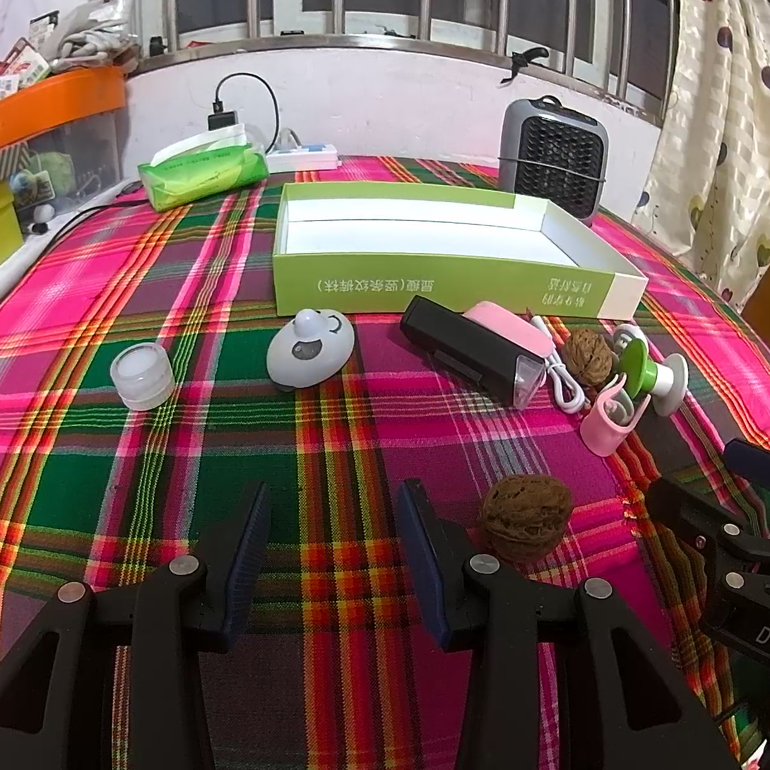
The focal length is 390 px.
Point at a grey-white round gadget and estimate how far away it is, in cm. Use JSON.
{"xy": [311, 348], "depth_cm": 15.5}
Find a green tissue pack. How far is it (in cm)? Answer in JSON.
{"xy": [189, 177], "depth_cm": 34.6}
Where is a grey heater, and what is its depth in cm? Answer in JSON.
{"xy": [553, 149], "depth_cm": 28.4}
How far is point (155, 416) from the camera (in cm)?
15.4
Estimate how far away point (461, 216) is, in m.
0.302
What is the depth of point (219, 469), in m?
0.136
